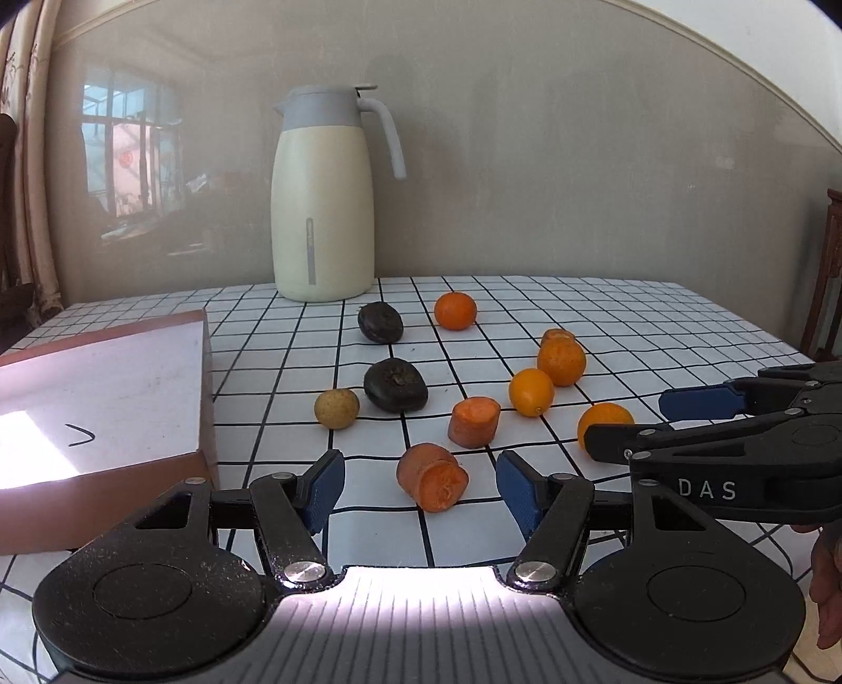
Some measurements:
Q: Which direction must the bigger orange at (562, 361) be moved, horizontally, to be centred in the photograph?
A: left
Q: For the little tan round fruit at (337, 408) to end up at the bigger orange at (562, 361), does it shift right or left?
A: right
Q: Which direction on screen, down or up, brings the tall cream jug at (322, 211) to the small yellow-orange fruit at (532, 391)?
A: down
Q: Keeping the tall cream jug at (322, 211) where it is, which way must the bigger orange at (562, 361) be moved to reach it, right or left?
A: left
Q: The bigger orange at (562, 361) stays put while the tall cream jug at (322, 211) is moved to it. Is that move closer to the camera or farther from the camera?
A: closer
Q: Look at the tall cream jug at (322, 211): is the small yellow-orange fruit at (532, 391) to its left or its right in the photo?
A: right
